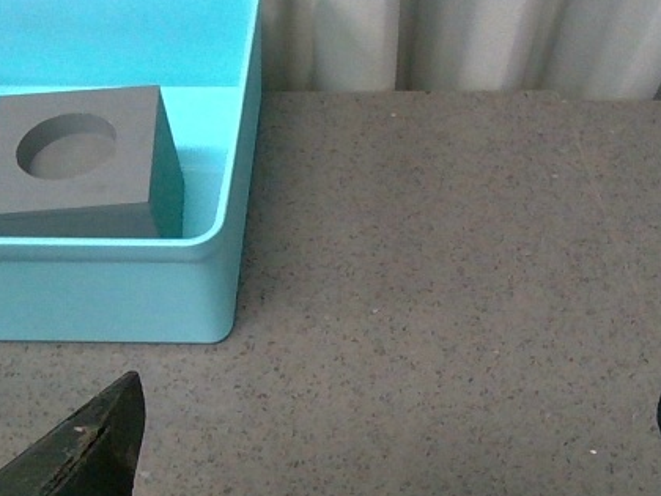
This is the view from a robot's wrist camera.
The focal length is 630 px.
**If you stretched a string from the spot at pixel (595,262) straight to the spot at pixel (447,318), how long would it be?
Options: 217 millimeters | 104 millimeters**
104 millimeters

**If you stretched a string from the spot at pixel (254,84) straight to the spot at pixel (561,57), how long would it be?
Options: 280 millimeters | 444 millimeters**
280 millimeters

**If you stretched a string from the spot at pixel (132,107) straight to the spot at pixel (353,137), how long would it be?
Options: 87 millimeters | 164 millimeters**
164 millimeters

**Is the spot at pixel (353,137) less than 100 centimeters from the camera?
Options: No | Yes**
Yes

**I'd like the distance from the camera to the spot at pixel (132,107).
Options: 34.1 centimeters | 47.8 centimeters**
34.1 centimeters

